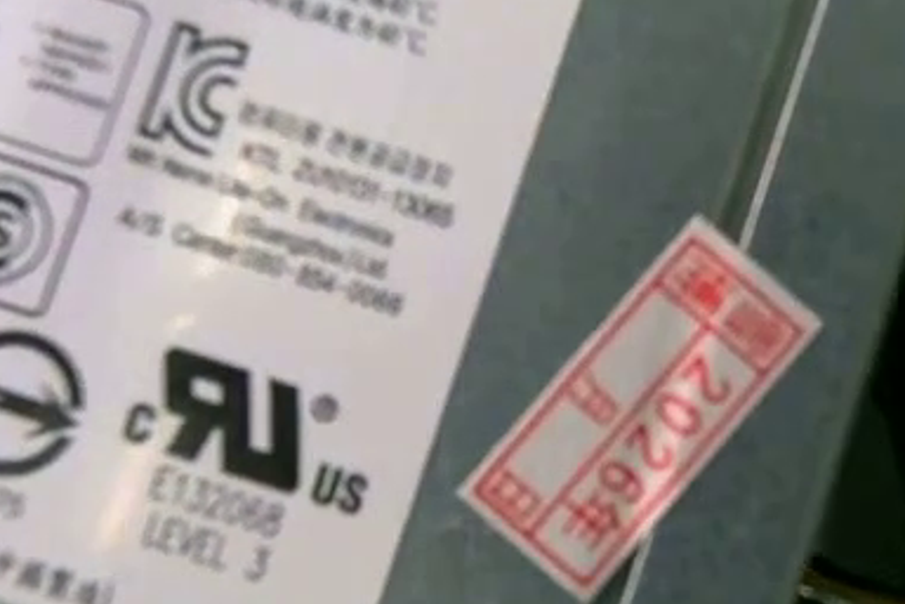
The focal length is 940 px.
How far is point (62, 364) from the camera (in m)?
0.038
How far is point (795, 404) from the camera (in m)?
0.039
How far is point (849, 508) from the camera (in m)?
0.190
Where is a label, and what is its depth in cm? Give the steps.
Location: (679, 364)
Edge pixels: (521, 550), (760, 270)
Size in the image = √((760 − 521)² + (550 − 270)²) = 368 px
Real size ≈ 1.5 cm
Depth = focal length × real size / size in the image = 940 × 1.5 / 368 = 3.8 cm
